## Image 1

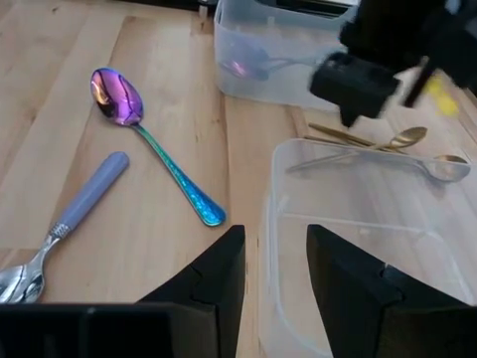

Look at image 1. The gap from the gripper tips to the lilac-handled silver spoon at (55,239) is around 19.3 cm.
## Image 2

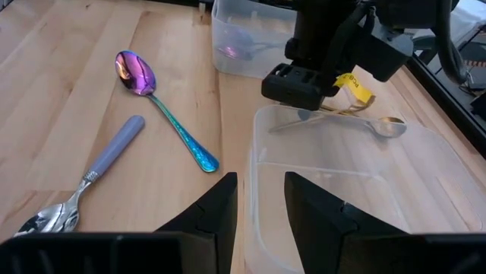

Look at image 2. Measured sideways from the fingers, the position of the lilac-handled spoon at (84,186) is 15.3 cm left.
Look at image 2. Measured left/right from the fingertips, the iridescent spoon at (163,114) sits 10.6 cm left.
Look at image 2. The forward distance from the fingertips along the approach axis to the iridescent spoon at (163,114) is 19.8 cm.
